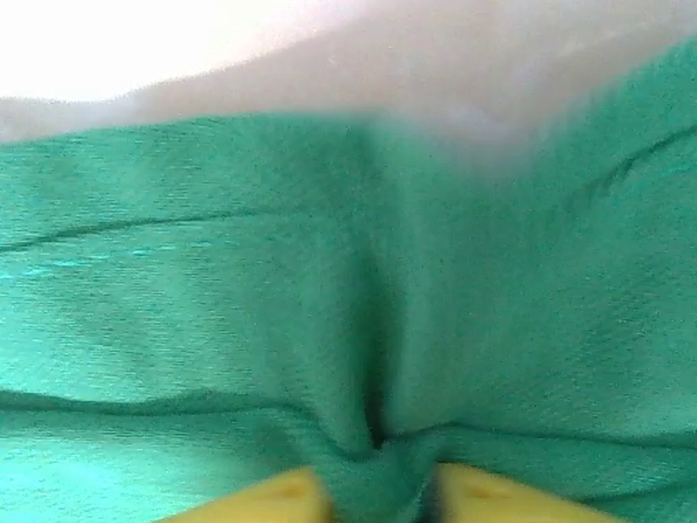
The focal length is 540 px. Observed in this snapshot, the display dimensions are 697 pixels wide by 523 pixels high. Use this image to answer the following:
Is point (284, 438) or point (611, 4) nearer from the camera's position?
point (611, 4)

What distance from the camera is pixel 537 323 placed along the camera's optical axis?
79mm

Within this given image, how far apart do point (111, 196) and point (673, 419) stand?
0.301 ft

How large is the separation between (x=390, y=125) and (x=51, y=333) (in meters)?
0.063

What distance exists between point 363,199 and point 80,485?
0.072 m

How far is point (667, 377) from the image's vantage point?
2.99 inches

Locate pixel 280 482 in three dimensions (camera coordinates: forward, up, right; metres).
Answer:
(0.080, -0.033, -0.010)

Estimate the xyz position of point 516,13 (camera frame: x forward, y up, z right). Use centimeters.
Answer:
(6.9, 3.2, 2.2)

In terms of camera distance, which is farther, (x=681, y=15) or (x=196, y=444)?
(x=196, y=444)

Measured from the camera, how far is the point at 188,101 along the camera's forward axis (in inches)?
3.11

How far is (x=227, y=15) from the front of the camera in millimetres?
74

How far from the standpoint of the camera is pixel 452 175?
76mm

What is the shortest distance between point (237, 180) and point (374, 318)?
2.9 cm

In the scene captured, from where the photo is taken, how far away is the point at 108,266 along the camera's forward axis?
8.6cm

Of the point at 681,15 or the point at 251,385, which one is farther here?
the point at 251,385

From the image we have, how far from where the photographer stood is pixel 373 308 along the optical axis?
83 millimetres

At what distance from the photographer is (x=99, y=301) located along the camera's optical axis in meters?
0.087

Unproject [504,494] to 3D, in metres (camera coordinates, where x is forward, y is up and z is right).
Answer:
(0.074, -0.033, 0.022)

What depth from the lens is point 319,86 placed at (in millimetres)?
76
